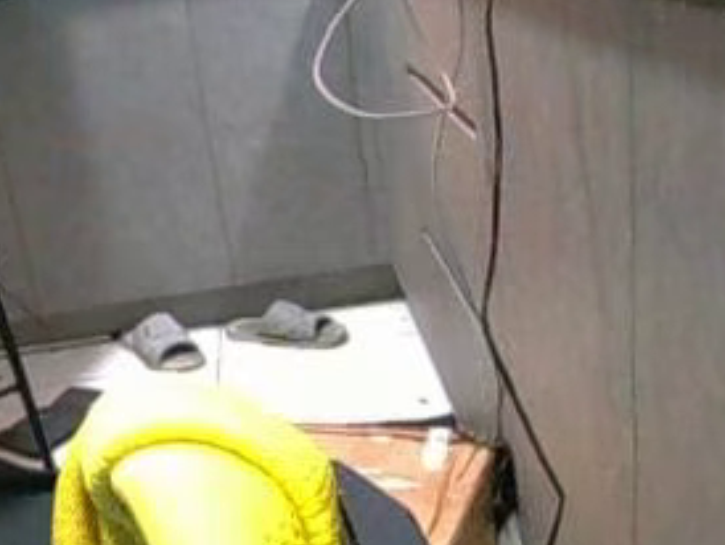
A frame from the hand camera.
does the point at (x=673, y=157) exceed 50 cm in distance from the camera Yes.
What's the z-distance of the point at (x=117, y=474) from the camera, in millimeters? Estimated at 86 mm.
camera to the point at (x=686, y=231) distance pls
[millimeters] Approximately 645 mm.
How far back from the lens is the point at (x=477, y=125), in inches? Approximately 46.4 in.
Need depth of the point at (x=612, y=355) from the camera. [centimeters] It's 81.8 cm away.
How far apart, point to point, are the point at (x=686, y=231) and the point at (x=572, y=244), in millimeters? ~237 mm
